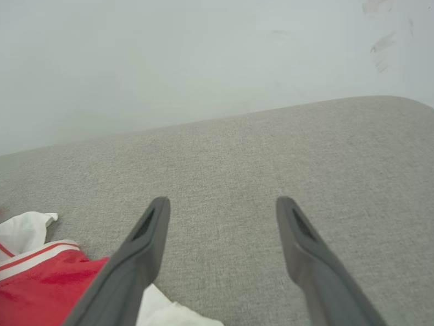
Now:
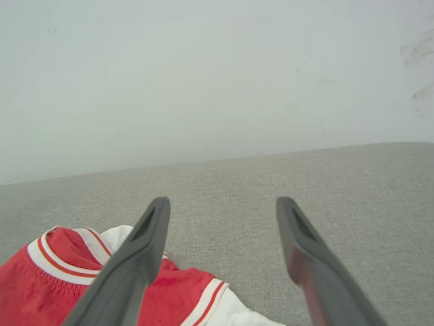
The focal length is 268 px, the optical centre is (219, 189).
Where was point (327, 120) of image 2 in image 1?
[283, 79]
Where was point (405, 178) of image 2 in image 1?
[365, 133]
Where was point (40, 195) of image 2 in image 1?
out of view
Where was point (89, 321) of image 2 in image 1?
on the gripper
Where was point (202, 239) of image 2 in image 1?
[128, 221]
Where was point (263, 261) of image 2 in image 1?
[199, 241]
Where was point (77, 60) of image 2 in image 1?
out of view
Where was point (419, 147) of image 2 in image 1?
[379, 100]
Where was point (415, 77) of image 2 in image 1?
[373, 26]
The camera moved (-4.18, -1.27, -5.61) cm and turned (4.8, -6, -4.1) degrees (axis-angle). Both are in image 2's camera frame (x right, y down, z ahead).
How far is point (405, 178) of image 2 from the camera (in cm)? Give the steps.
Same point in image 1: (365, 133)
Lens distortion: small
With the camera's turn undone = (365, 133) rotated by (-4.8, 6, 4.1) degrees = (405, 165)
Parallax in y = 165 - 178 = -13 px
Pixels from centre = 165 - 189 = -24 px
Depth = (focal length * move down - pixels from centre * move ahead) / parallax = (268 * (-1.27) - (-24) * (-5.61)) / (-13) = (-340.36 - 134.64) / (-13) = -475 / (-13) = 36.5 cm
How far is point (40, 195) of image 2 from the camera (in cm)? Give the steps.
Same point in image 1: out of view, so can't triangulate
Depth by eye: about 46.9 cm
